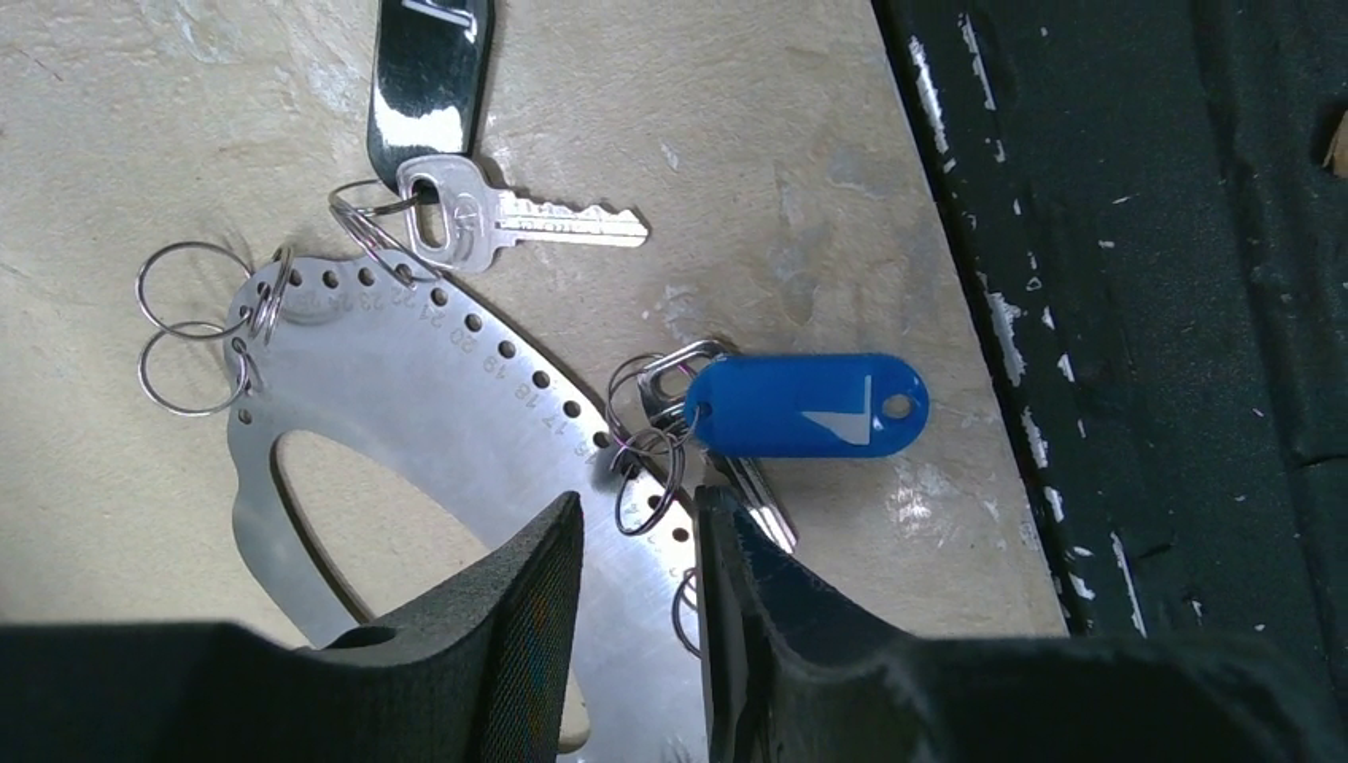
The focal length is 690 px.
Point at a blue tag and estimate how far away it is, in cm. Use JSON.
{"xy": [811, 404], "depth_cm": 13.9}
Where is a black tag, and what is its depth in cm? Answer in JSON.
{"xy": [428, 65], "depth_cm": 13.3}
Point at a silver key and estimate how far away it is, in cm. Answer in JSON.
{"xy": [523, 215], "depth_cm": 14.3}
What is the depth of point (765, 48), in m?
0.12
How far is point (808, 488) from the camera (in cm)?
15.0
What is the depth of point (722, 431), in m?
0.14
